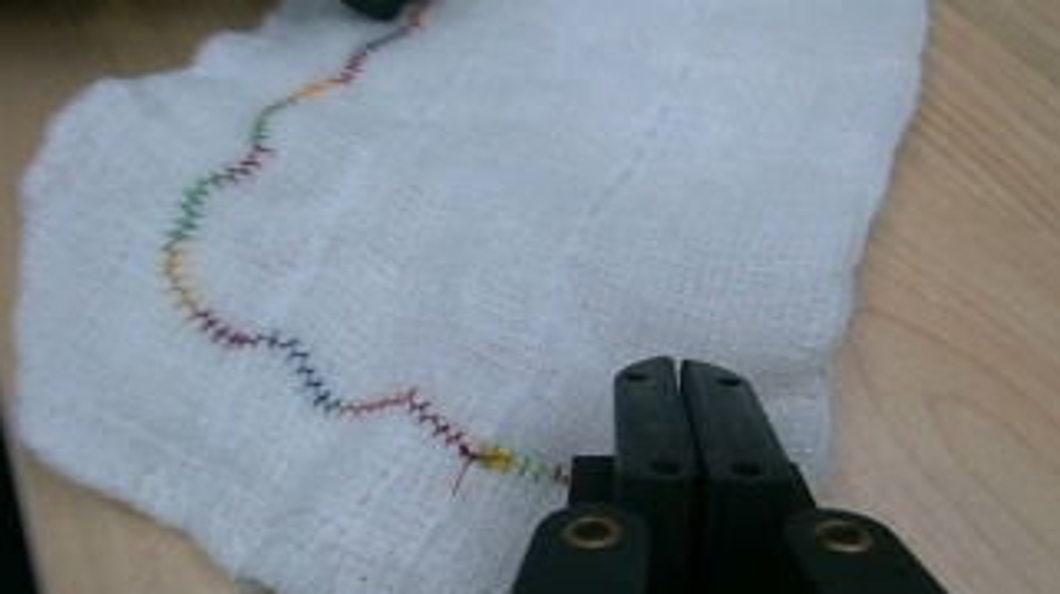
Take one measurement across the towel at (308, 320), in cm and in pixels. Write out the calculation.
Physical span ≈ 14.5 cm
Edges: (18, 320), (847, 320)
Apparent span = 847 - 18 = 829 px
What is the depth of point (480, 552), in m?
0.099
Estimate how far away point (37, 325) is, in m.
0.125
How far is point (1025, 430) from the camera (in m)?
0.121
